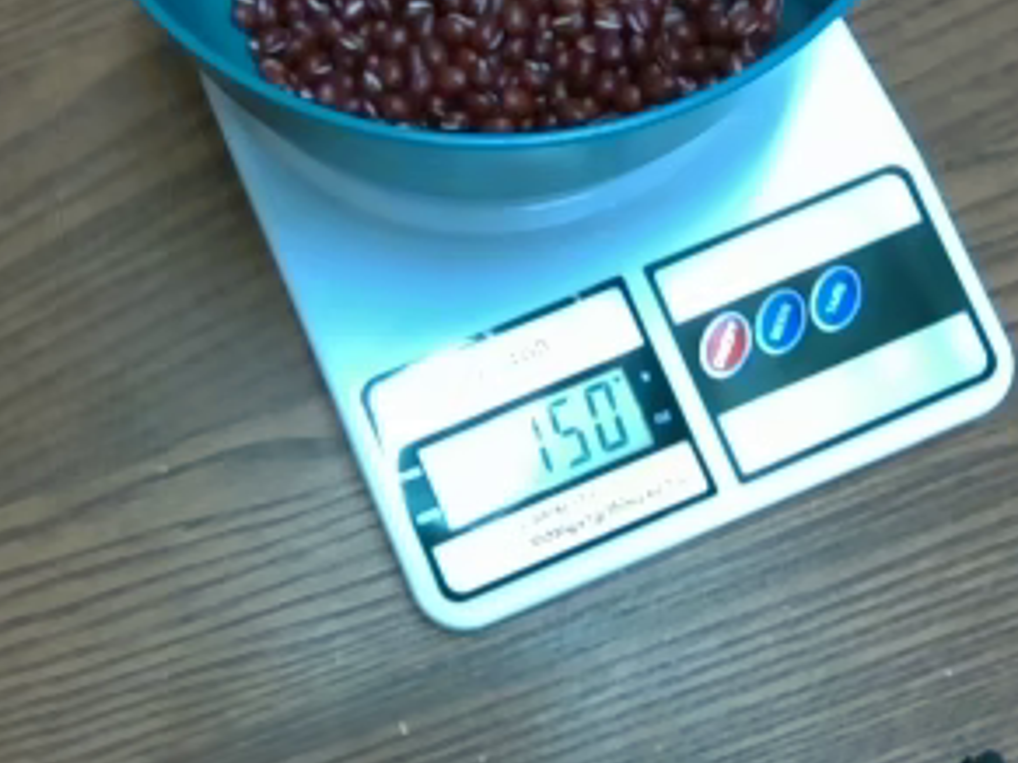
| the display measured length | 2 in |
